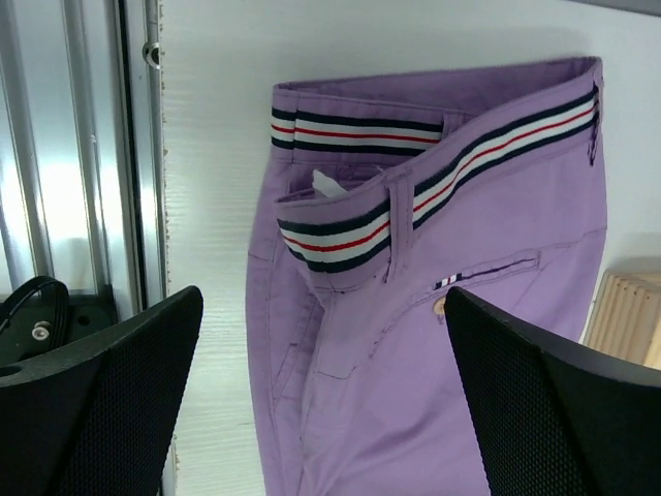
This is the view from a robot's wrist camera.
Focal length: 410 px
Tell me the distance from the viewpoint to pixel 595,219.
26.3 cm
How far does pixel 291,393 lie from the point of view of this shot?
28.0 cm
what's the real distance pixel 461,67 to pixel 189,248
19.3 cm
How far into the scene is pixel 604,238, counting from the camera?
26.8 cm
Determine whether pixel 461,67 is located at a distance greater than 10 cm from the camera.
Yes
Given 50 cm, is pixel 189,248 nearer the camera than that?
Yes
